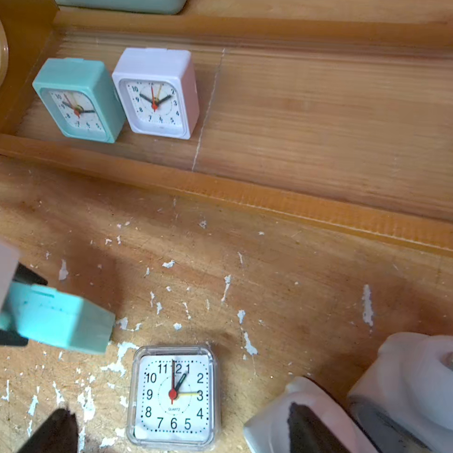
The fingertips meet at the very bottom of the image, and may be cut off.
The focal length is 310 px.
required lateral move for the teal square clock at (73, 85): Left.
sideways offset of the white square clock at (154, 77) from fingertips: 0.02 metres left.
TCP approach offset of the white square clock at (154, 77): 0.21 metres.
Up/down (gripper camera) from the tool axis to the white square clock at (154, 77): Up.
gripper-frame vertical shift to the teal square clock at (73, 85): 0.08 metres up.
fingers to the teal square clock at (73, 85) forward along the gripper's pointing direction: 0.22 metres.
